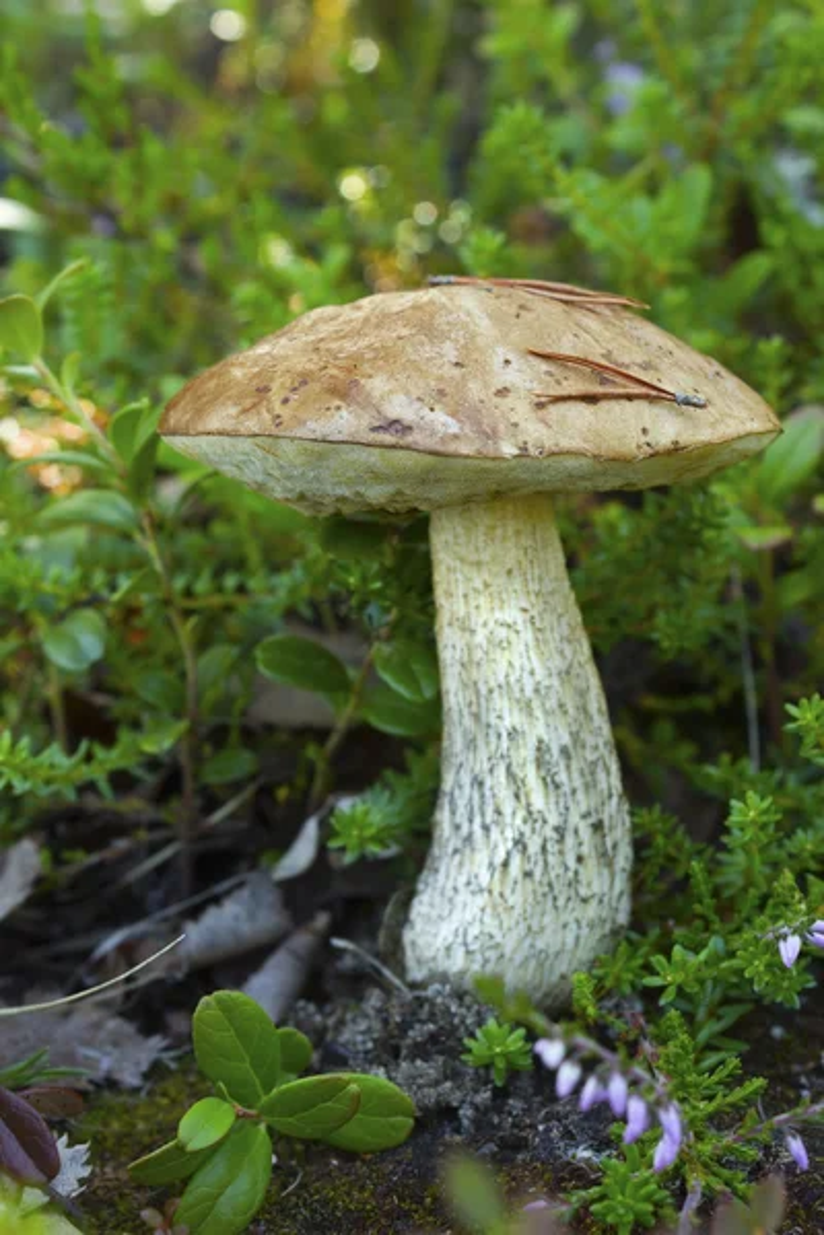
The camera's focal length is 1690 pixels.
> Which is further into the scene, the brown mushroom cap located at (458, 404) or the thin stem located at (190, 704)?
The thin stem
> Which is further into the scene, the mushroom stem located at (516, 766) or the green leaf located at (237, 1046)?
The mushroom stem
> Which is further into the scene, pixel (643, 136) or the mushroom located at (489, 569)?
Pixel (643, 136)
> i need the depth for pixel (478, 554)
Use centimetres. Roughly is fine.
30 centimetres
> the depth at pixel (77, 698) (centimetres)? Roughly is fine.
38 centimetres
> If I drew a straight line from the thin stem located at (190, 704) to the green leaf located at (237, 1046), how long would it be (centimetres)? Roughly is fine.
9 centimetres
